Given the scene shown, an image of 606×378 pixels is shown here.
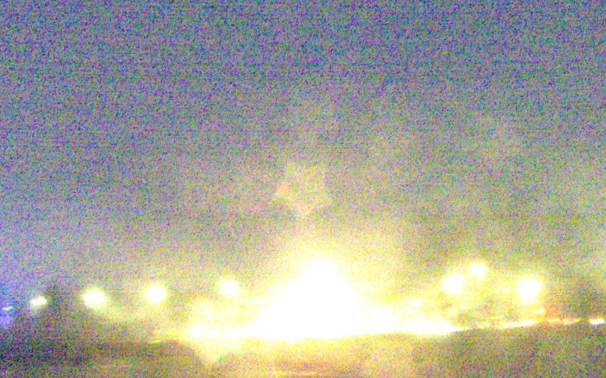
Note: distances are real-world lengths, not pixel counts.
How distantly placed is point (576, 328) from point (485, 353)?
204ft

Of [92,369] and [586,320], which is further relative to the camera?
[92,369]

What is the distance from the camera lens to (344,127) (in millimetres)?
2463

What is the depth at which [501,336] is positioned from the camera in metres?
74.1

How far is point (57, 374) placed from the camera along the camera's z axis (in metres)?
71.6

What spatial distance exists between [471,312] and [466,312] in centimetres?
70

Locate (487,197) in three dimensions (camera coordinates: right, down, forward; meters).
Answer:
(18.44, 0.90, 78.13)

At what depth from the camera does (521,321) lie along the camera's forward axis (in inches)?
2769

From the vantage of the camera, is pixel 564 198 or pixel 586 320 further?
pixel 564 198

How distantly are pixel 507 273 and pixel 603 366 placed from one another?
66.3 m

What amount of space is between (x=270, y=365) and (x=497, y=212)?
88.2 feet

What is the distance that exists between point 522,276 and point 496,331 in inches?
349

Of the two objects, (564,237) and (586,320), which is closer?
(586,320)

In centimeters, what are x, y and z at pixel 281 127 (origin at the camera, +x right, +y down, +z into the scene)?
(-6, -16, 216)

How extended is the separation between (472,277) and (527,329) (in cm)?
952

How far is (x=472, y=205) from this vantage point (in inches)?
2987

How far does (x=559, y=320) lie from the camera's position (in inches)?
623

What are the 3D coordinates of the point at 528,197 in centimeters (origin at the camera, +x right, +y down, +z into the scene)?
(2142, 80, 7441)

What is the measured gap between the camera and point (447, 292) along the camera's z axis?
7435 cm

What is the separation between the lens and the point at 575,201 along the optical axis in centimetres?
7633

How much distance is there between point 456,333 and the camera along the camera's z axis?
259 ft
